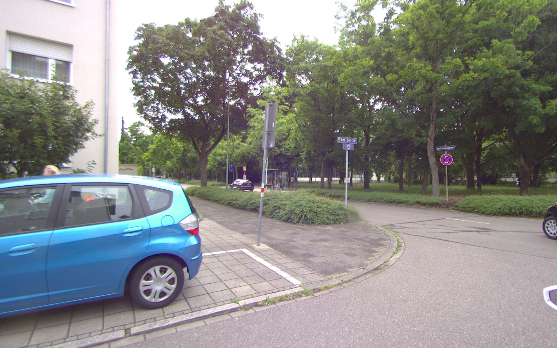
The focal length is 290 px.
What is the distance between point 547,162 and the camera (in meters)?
30.7

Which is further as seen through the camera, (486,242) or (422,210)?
(422,210)

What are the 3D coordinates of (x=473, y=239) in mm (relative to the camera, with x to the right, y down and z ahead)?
(4929, 1553, 7322)

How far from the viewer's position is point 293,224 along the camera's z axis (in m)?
8.76

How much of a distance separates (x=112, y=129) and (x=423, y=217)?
1250 centimetres

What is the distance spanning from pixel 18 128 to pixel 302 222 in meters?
7.94

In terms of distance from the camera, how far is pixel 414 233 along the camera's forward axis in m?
7.98

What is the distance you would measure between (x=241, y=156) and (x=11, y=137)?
123 feet

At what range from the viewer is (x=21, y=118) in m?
7.13

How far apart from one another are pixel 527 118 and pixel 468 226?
964 cm

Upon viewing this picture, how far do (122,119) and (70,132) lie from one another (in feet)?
259

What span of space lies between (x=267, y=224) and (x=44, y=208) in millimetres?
6173

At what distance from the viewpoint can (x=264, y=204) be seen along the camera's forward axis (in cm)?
1121

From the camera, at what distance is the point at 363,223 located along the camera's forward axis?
31.3 feet

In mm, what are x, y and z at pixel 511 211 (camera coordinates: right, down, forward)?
(10531, 1559, 13063)

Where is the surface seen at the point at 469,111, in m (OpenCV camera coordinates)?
(12.97, -4.24, 19.60)

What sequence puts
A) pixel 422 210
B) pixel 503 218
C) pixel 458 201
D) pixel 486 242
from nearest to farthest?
pixel 486 242 → pixel 503 218 → pixel 422 210 → pixel 458 201

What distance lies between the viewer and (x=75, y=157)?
1023 centimetres

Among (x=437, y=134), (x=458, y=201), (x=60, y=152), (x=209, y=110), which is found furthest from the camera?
(x=437, y=134)

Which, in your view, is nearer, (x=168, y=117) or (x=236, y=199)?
(x=236, y=199)

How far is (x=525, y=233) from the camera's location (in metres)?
8.14

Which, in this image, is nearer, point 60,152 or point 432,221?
point 60,152

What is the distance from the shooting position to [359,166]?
3501 centimetres
